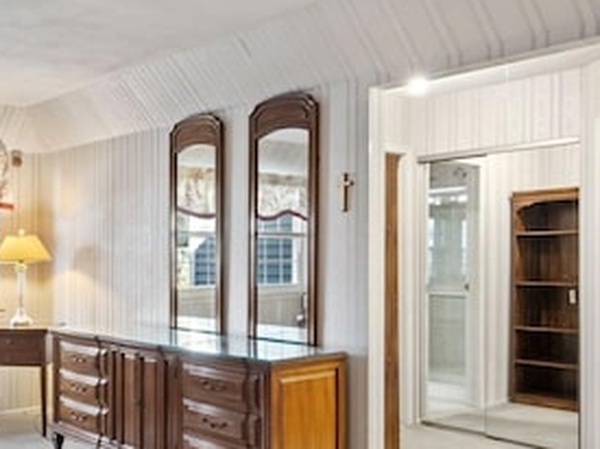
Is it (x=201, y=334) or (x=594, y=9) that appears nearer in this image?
(x=594, y=9)

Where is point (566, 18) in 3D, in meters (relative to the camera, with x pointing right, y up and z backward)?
(0.99, 0.78, -3.20)

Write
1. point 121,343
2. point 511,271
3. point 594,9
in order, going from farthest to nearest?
1. point 511,271
2. point 121,343
3. point 594,9

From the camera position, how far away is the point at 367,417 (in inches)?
150

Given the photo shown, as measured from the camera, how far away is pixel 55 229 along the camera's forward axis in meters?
6.14

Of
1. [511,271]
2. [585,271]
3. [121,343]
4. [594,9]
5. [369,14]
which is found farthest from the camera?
[511,271]

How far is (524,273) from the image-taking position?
6.76m

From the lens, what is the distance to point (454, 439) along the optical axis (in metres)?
5.63

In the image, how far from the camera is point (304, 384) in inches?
144

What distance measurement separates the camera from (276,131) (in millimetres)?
4331

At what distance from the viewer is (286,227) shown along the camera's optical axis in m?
4.26

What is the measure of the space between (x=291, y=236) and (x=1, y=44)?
1946 millimetres

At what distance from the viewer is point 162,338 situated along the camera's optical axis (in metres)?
4.36

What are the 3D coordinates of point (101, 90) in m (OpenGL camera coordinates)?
(-1.37, 0.92, -5.24)

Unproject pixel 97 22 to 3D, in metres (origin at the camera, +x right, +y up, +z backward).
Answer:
(-1.05, 1.03, -3.93)

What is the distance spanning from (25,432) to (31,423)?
0.94 ft

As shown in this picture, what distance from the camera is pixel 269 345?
13.3 ft

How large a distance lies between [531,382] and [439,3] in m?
4.25

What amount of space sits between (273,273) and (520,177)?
2990 mm

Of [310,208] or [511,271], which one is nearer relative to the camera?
[310,208]

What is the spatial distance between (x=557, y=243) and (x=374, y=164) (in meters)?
3.41

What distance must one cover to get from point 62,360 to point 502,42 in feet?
10.6

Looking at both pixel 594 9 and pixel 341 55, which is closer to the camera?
pixel 594 9
